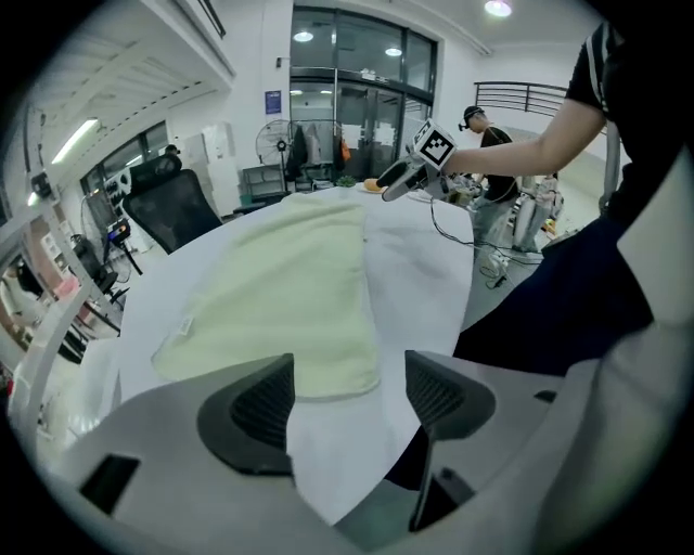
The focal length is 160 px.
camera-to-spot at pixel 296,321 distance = 21.2 centimeters.
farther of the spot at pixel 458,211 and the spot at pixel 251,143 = The spot at pixel 251,143.
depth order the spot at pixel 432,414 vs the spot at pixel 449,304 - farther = The spot at pixel 449,304.
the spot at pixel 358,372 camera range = 16.6 centimeters.
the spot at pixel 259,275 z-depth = 27.7 centimeters.
